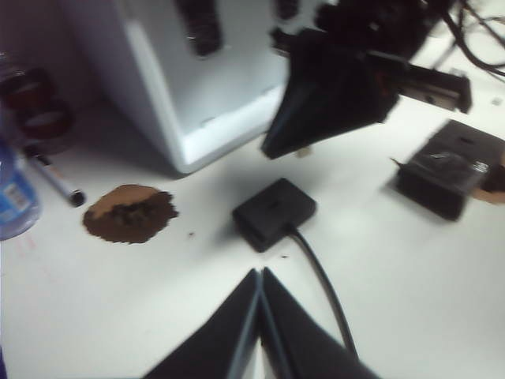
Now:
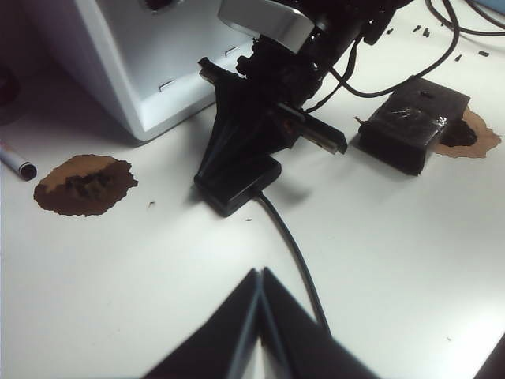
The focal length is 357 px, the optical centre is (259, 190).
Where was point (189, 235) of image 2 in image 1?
[225, 268]
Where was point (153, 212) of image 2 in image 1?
[191, 243]
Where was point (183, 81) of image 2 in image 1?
[223, 119]
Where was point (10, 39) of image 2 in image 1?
[69, 74]
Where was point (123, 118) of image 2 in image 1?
[168, 152]
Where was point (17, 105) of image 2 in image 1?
[71, 135]
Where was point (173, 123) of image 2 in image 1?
[213, 158]
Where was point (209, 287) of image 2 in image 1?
hidden
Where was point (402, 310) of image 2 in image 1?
[440, 360]
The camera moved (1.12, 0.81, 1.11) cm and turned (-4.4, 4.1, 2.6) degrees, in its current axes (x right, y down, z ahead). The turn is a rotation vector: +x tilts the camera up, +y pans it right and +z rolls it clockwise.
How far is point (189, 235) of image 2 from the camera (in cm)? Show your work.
In image 1: (225, 268)
Lens distortion: small
Without the rotation = (225, 268) rotated by (4.4, -4.1, -2.6) degrees = (203, 242)
Disparity in x = 203 - 189 = 14 px
Pixels from centre = 203 - 259 = -56 px
Depth = (focal length * move right - pixels from centre * move ahead) / disparity = (357 * 1.12 - (-56) * 1.11) / 14 = (399.84 - (-62.16)) / 14 = 462 / 14 = 33.0 cm
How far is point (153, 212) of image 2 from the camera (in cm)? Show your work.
In image 1: (191, 243)
Lens distortion: small
Without the rotation = (191, 243) rotated by (4.4, -4.1, -2.6) degrees = (167, 219)
Disparity in x = 167 - 153 = 14 px
Pixels from centre = 167 - 259 = -92 px
Depth = (focal length * move right - pixels from centre * move ahead) / disparity = (357 * 1.12 - (-92) * 1.11) / 14 = (399.84 - (-102.12)) / 14 = 501.96 / 14 = 35.9 cm
